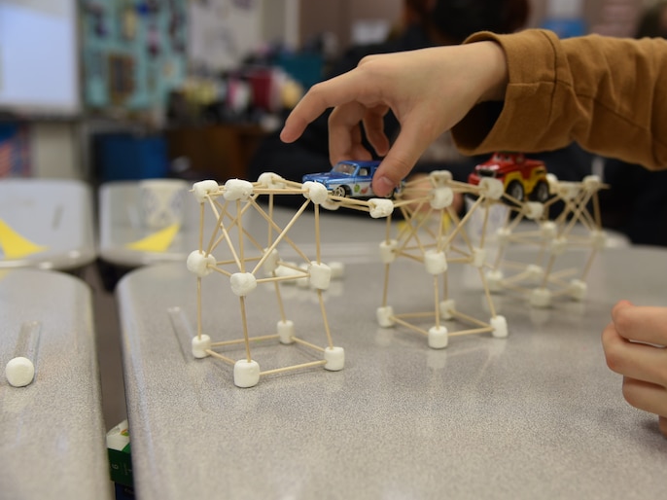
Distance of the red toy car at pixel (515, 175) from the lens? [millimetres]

666mm

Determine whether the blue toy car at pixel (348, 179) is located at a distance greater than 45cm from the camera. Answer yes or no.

Yes

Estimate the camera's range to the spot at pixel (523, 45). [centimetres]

64.4cm

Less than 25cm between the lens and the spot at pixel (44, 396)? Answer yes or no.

No

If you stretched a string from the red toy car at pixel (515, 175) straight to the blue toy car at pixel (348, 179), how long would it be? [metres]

0.144m

